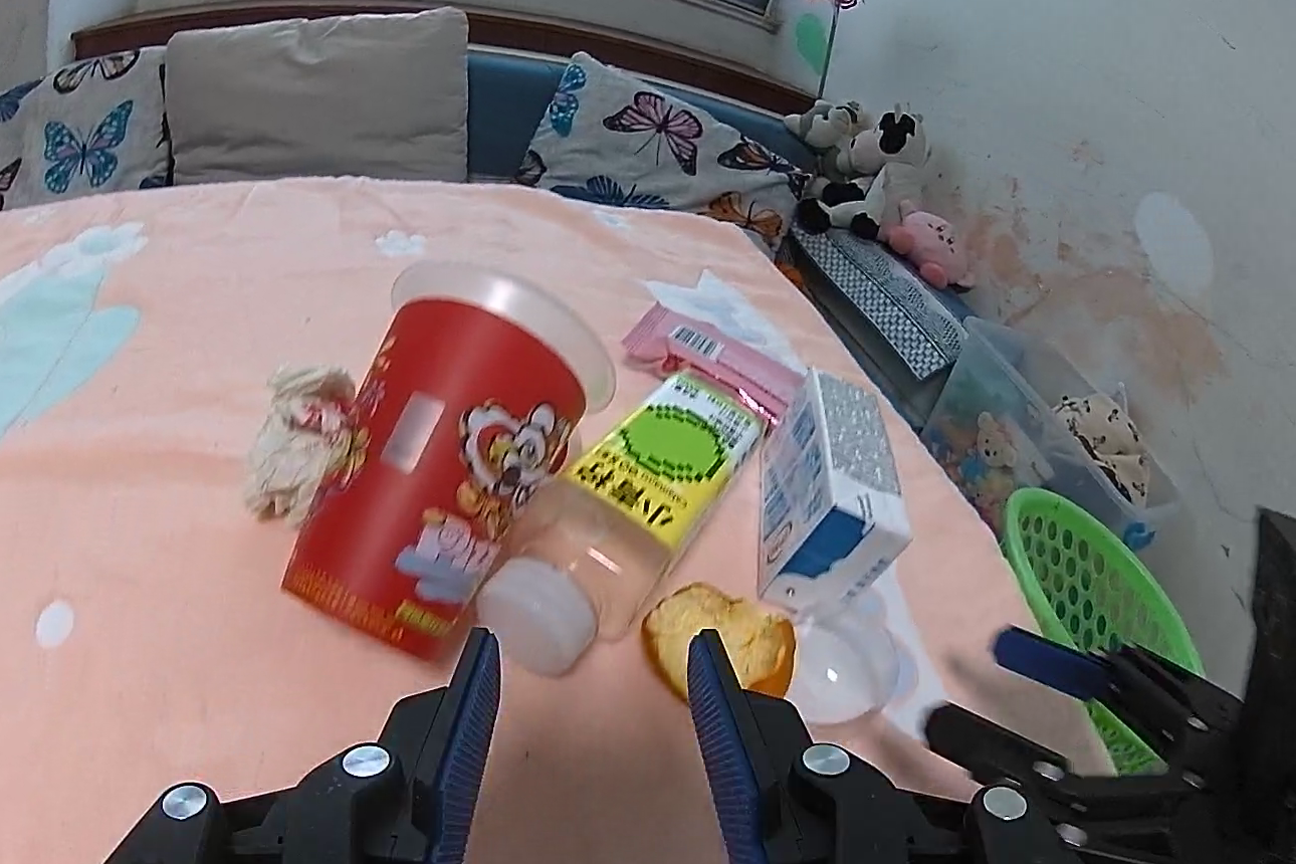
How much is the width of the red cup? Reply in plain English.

6.2 centimeters

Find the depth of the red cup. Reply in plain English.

About 18.1 centimeters from the camera.

